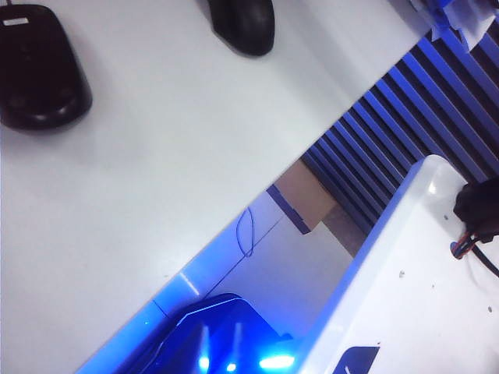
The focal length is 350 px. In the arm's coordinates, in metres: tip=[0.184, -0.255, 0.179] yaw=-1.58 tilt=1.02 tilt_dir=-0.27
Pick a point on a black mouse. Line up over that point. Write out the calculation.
Black mouse: pixel (245, 22)
Where the gripper would land: (143, 348)
Gap right in the picture ≈ 0.043 m
Gap up in the picture ≈ 0.278 m
Picture right, in the arm's axes = (cos(yaw), sin(yaw)) = (cos(-1.58), sin(-1.58)) = (-0.009, -1.000)
Picture up, in the arm's axes = (-sin(yaw), cos(yaw)) = (1.000, -0.009)
Move = gap right * picture right + gap up * picture up = 0.043 * (-0.009, -1.000) + 0.278 * (1.000, -0.009) = (0.278, -0.046) m
New position = tip + move = (0.184, -0.255) + (0.278, -0.046) = (0.462, -0.301) m
Distance to move = sqrt(0.278^2 + (-0.046)^2) = 0.282 m
Lined up already (within 0.02 m)? 0.282 >= 0.02, so no
